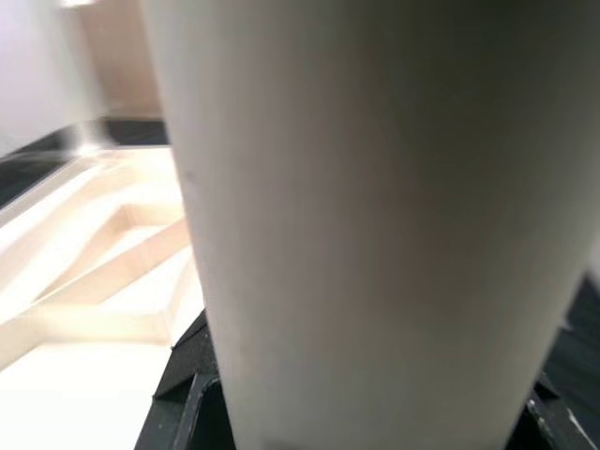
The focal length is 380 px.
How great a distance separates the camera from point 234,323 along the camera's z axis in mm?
54

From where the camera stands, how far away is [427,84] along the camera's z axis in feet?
0.110

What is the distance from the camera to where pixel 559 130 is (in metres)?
0.035

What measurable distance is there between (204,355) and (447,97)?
0.177 ft

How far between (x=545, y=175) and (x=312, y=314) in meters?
0.030

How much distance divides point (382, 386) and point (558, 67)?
0.144 ft

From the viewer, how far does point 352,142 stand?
35 millimetres

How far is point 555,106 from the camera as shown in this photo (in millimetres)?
35

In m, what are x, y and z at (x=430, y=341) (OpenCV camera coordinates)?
(0.016, 0.015, 0.046)

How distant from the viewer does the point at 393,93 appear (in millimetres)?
34

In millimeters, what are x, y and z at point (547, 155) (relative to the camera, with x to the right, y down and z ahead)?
(24, -6, 36)

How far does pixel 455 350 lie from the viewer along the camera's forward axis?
4.8 cm

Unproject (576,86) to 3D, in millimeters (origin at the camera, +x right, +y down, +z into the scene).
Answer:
(25, -12, 34)

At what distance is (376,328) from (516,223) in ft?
0.065

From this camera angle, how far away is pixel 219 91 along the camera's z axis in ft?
0.121

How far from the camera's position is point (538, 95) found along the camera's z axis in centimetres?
3.4
